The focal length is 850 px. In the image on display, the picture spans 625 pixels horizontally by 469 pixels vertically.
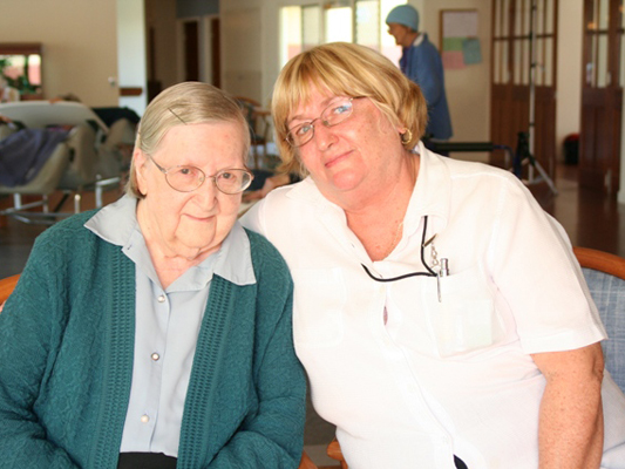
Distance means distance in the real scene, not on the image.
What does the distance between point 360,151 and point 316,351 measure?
1.28 feet

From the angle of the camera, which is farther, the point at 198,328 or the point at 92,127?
the point at 92,127

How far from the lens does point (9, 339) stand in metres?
1.43

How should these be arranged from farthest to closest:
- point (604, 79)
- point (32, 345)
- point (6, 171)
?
point (604, 79) > point (6, 171) > point (32, 345)

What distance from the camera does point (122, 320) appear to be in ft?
4.92

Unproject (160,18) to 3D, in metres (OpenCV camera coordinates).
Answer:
(-3.87, -5.49, 21.47)

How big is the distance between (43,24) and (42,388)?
11148 mm

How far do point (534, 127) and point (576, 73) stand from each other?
7.38 feet

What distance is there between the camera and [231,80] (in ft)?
60.6

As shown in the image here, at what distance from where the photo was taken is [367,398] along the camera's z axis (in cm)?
159

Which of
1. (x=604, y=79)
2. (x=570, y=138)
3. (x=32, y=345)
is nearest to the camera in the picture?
(x=32, y=345)

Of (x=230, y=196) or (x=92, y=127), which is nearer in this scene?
(x=230, y=196)

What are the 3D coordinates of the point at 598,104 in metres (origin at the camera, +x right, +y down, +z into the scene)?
(3.18, -1.44, 9.46)

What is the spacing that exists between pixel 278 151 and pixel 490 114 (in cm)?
1094

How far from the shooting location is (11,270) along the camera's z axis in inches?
227

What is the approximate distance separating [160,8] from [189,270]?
2096cm

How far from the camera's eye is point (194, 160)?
151cm

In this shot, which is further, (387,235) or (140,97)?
(140,97)

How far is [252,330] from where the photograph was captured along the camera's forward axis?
1557 millimetres

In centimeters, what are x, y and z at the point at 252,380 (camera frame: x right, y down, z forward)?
(-11, 27, 159)

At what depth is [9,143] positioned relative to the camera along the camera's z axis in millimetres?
6676

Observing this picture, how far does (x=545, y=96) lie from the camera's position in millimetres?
10468

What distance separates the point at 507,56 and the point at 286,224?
34.3ft
